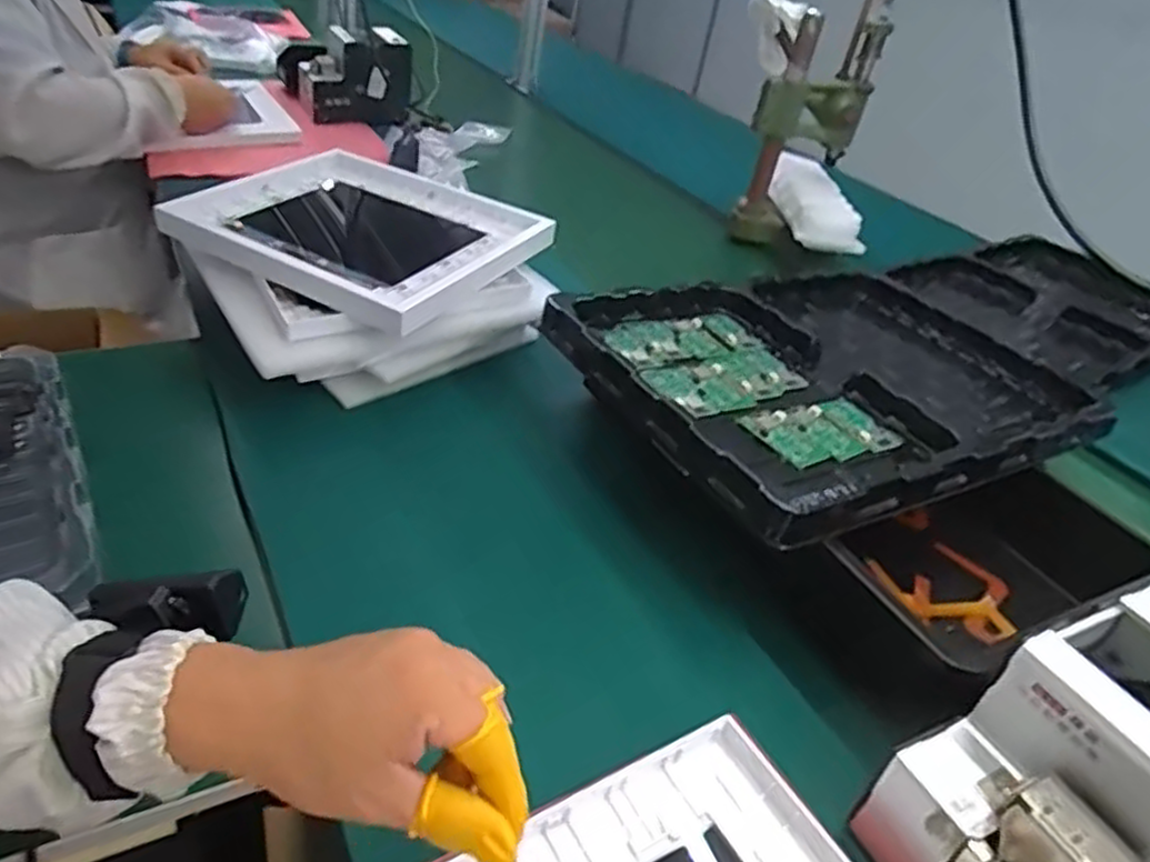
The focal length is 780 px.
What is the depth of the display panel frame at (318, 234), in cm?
84.7
